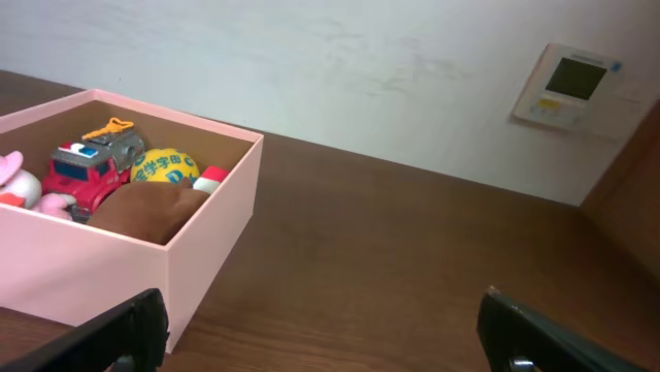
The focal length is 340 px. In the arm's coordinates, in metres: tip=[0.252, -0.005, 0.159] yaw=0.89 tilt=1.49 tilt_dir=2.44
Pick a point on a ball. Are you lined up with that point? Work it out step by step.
Ball: at (163, 165)
Going straight down, the gripper lands: below the image
Error right in the image ≈ -0.141 m
Error up in the image ≈ 0.225 m
Image right, in the arm's axes = (cos(yaw), sin(yaw)) = (cos(0.89), sin(0.89)) = (0.629, 0.777)
Image up, in the arm's axes = (-sin(yaw), cos(yaw)) = (-0.777, 0.629)
Move = error right × image right + error up × image up = -0.141 × (0.629, 0.777) + 0.225 × (-0.777, 0.629) = (-0.264, 0.032) m
New position = tip + move = (0.252, -0.005) + (-0.264, 0.032) = (-0.012, 0.027) m
Distance to move = √((-0.264)² + 0.032²) = 0.266 m
Lined up (within 0.02 m)? 0.266 ≥ 0.02, so no
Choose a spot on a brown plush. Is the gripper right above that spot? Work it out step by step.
Brown plush: at (147, 210)
Going straight down, the gripper lands: below the image
Error right in the image ≈ -0.118 m
Error up in the image ≈ 0.145 m
Image right, in the arm's axes = (cos(yaw), sin(yaw)) = (cos(0.89), sin(0.89)) = (0.629, 0.777)
Image up, in the arm's axes = (-sin(yaw), cos(yaw)) = (-0.777, 0.629)
Move = error right × image right + error up × image up = -0.118 × (0.629, 0.777) + 0.145 × (-0.777, 0.629) = (-0.187, 0.000) m
New position = tip + move = (0.252, -0.005) + (-0.187, 0.000) = (0.065, -0.005) m
Distance to move = √((-0.187)² + 0.000²) = 0.187 m
Lined up (within 0.02 m)? 0.187 ≥ 0.02, so no
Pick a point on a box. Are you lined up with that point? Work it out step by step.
Box: at (74, 267)
Going straight down, the gripper lands: below the image
Error right in the image ≈ -0.136 m
Error up in the image ≈ 0.085 m
Image right, in the arm's axes = (cos(yaw), sin(yaw)) = (cos(0.89), sin(0.89)) = (0.629, 0.777)
Image up, in the arm's axes = (-sin(yaw), cos(yaw)) = (-0.777, 0.629)
Move = error right × image right + error up × image up = -0.136 × (0.629, 0.777) + 0.085 × (-0.777, 0.629) = (-0.152, -0.052) m
New position = tip + move = (0.252, -0.005) + (-0.152, -0.052) = (0.100, -0.057) m
Distance to move = √((-0.152)² + (-0.052)²) = 0.161 m
Lined up (within 0.02 m)? 0.161 ≥ 0.02, so no
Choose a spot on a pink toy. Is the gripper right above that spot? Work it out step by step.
Pink toy: at (19, 184)
Going straight down, the gripper lands: below the image
Error right in the image ≈ -0.204 m
Error up in the image ≈ 0.137 m
Image right, in the arm's axes = (cos(yaw), sin(yaw)) = (cos(0.89), sin(0.89)) = (0.629, 0.777)
Image up, in the arm's axes = (-sin(yaw), cos(yaw)) = (-0.777, 0.629)
Move = error right × image right + error up × image up = -0.204 × (0.629, 0.777) + 0.137 × (-0.777, 0.629) = (-0.235, -0.072) m
New position = tip + move = (0.252, -0.005) + (-0.235, -0.072) = (0.017, -0.077) m
Distance to move = √((-0.235)² + (-0.072)²) = 0.246 m
Lined up (within 0.02 m)? 0.246 ≥ 0.02, so no
